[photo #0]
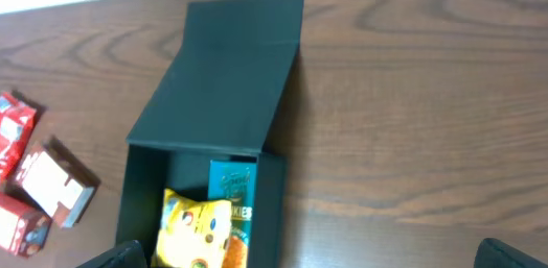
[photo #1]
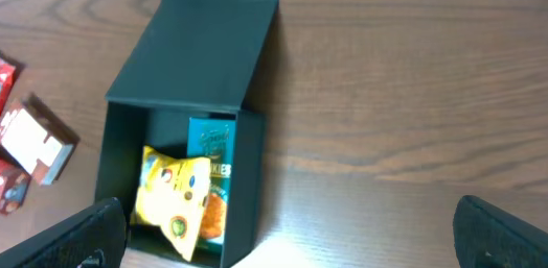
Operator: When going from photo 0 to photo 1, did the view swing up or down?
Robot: down
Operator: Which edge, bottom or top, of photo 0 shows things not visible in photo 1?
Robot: top
